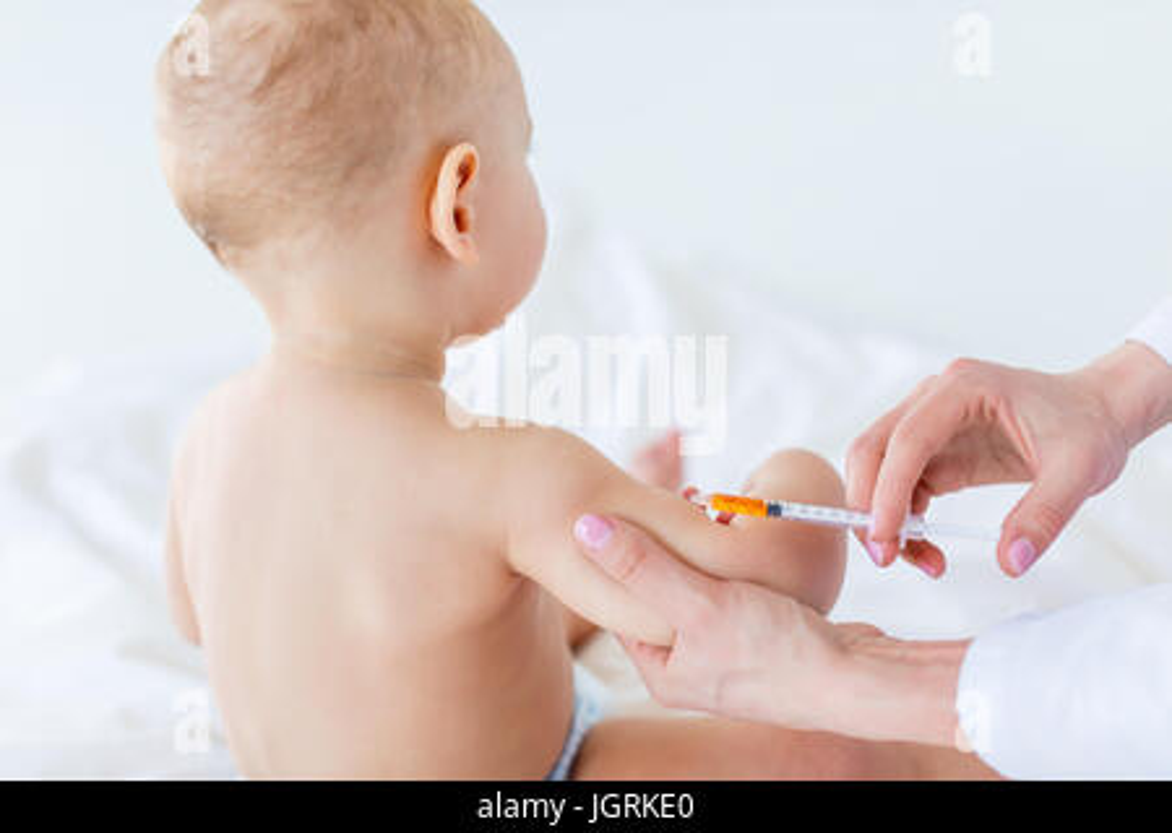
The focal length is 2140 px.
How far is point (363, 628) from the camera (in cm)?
89.7
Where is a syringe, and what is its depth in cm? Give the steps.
Pixel: (839, 519)
Edge pixels: (699, 501), (998, 537)
Size in pixels = sqrt((998 - 699)^2 + (537 - 501)^2) = 301 px
Physical size ≈ 13.0 cm
Depth = focal length * physical size / size in pixels = 2140 * 13.0 / 301 = 92.4 cm
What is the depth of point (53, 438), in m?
1.325
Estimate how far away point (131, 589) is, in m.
1.172
